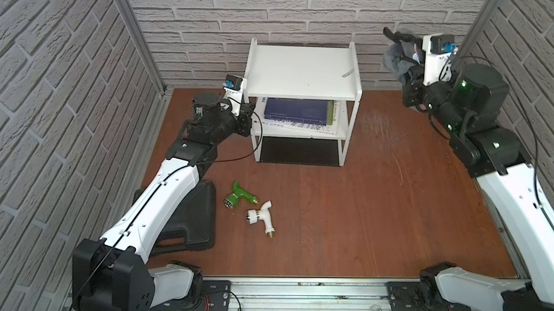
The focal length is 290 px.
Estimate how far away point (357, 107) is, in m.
0.75
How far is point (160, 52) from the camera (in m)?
1.13
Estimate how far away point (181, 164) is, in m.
0.54
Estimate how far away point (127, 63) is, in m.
1.02
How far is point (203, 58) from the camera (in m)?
1.15
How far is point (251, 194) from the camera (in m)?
0.93
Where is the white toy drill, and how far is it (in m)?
(262, 213), 0.872 m
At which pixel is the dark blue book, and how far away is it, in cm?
(310, 111), 88.6 cm
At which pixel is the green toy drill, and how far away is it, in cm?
(232, 200), 88.6 cm
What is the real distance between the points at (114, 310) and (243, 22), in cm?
86.9
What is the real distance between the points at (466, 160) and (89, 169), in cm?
91.1
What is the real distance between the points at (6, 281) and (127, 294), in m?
0.40
